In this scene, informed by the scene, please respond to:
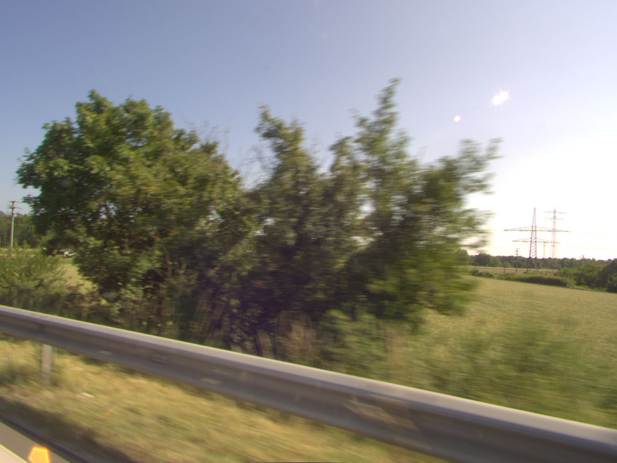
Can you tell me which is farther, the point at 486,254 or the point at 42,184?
the point at 42,184

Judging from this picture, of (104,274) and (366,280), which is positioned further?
(104,274)

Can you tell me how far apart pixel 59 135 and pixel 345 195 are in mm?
6796

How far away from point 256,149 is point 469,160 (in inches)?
151

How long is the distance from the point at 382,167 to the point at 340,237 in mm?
2048

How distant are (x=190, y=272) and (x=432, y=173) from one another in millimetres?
7196

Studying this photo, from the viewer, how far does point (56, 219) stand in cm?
1106

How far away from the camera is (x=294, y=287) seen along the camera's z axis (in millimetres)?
7765

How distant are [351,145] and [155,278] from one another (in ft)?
27.0

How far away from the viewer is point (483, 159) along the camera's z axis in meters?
6.19

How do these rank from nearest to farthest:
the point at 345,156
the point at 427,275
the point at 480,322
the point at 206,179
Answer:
the point at 427,275
the point at 345,156
the point at 206,179
the point at 480,322

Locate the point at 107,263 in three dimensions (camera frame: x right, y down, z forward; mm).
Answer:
(-4944, 753, 9214)

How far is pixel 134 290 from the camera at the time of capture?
1042 cm

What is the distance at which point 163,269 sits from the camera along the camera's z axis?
38.3ft

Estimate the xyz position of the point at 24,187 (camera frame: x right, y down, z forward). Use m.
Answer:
(-6.82, -1.01, 8.97)

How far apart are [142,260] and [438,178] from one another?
7.11 metres

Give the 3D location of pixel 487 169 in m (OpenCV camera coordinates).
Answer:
(2.90, -0.97, 6.23)

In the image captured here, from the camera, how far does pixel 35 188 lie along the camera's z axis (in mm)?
9014

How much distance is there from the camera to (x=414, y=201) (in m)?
6.55

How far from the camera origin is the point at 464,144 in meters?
6.27

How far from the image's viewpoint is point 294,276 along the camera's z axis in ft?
25.5

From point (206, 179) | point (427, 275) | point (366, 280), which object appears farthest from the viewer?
point (206, 179)

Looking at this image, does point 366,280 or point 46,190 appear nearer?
point 366,280
